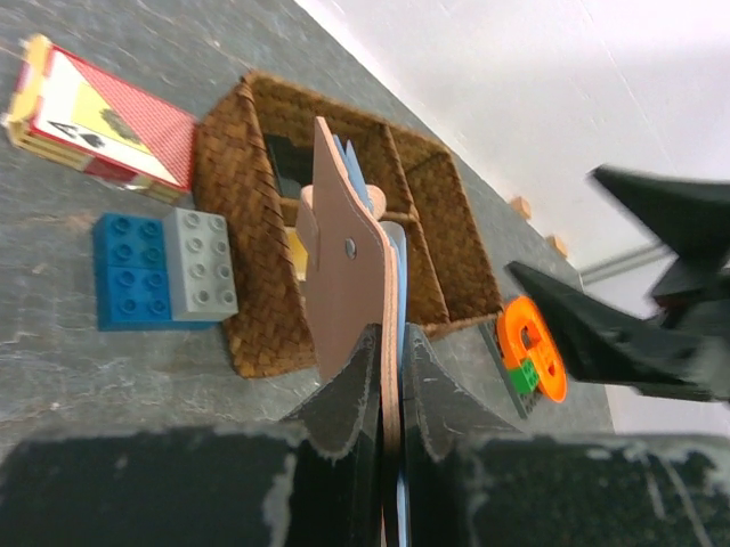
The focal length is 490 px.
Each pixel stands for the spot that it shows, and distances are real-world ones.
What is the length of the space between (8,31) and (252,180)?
0.539 feet

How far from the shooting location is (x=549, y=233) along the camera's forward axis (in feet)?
2.967

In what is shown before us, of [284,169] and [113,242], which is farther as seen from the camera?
[284,169]

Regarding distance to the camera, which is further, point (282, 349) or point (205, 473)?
point (282, 349)

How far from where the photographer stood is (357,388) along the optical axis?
0.312 feet

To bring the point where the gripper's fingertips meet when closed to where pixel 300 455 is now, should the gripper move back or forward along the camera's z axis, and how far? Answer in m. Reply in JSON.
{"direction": "back", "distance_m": 0.109}

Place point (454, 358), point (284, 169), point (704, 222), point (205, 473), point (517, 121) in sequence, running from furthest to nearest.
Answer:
1. point (517, 121)
2. point (454, 358)
3. point (284, 169)
4. point (704, 222)
5. point (205, 473)

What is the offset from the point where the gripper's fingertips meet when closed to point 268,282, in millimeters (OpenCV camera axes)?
(-66, -14, 151)

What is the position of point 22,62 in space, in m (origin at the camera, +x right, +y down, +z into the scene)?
(-0.200, -0.124, 0.301)

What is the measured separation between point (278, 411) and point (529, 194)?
63.1 cm

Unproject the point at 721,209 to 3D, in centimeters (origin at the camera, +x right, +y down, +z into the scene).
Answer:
(19.4, -3.5, 25.3)

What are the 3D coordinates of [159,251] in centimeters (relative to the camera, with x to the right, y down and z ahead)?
(-11.8, -1.3, 29.3)

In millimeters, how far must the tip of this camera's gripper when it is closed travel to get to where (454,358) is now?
389

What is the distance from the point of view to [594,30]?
0.578 metres

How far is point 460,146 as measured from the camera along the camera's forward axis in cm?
74.3

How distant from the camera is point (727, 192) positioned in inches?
9.94

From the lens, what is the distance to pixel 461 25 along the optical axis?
587 millimetres

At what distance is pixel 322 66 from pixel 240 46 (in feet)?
0.366

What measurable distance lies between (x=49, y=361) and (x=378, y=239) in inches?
8.16

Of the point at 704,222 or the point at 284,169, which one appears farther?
the point at 284,169

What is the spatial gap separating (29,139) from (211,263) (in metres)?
0.113

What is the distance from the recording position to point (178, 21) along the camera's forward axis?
1.330ft

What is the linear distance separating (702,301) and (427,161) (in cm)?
32.5

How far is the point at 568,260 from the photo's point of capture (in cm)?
97.3

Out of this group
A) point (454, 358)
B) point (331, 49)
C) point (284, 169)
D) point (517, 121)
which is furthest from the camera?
point (517, 121)

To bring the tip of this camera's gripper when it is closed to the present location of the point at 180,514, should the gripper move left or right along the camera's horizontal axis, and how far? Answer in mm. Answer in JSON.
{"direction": "left", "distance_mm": 21}

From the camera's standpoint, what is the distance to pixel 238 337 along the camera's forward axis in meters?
0.320
